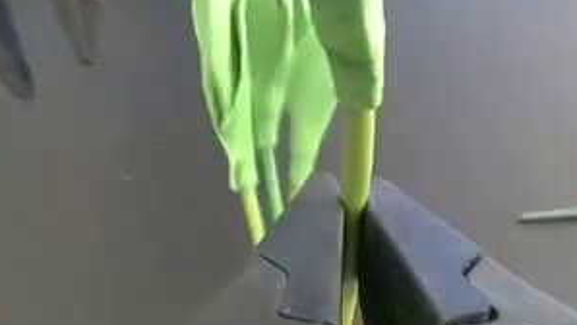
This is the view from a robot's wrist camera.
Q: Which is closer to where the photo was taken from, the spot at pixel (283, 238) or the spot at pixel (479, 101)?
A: spot at pixel (283, 238)
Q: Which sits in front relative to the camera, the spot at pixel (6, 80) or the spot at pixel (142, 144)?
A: spot at pixel (6, 80)
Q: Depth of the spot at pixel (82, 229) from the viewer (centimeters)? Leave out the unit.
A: 44.2
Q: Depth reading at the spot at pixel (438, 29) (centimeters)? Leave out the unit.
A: 50.0
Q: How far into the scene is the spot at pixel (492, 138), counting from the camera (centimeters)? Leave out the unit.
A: 43.1
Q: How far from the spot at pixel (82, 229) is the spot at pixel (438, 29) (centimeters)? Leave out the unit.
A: 30.9
